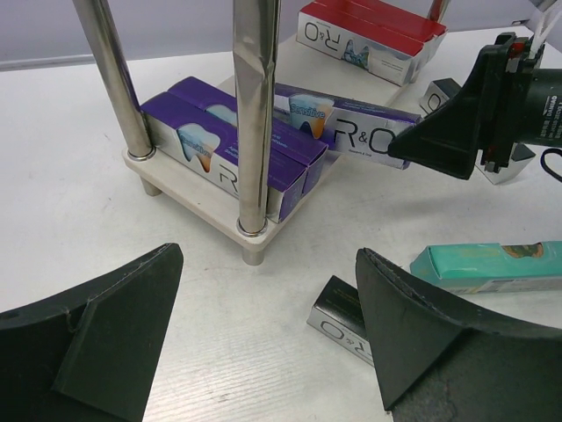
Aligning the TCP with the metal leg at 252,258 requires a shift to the left.
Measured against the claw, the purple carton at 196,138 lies left.
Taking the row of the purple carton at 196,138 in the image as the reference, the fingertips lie below it.
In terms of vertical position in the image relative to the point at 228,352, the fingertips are further up.
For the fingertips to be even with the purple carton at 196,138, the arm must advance 18.7 cm.
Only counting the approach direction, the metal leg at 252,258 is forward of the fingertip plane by 11.5 cm.
